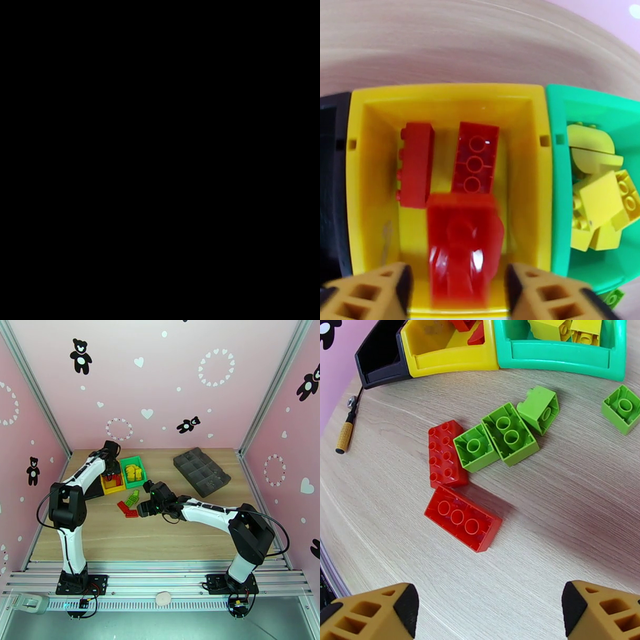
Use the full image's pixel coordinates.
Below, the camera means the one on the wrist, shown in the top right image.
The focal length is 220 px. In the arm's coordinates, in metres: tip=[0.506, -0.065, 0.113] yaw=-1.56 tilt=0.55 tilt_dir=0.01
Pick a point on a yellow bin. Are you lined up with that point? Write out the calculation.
Yellow bin: pixel (370, 173)
Going straight down, the gripper lands at: (462, 271)
Offset right in the picture ~ -0.057 m
Offset up in the picture ~ 0.045 m
Picture right, in the arm's axes = (cos(yaw), sin(yaw)) = (cos(-1.56), sin(-1.56)) = (0.011, -1.000)
Picture up, in the arm's axes = (-sin(yaw), cos(yaw)) = (1.000, 0.011)
Move = offset right * picture right + offset up * picture up = -0.057 * (0.011, -1.000) + 0.045 * (1.000, 0.011) = (0.044, 0.057) m
Target = tip + move = (0.506, -0.065) + (0.044, 0.057) = (0.550, -0.008) m
Distance to move = sqrt(0.044**2 + 0.057**2) = 0.072 m
Lined up (within 0.02 m)? 0.072 >= 0.02, so no
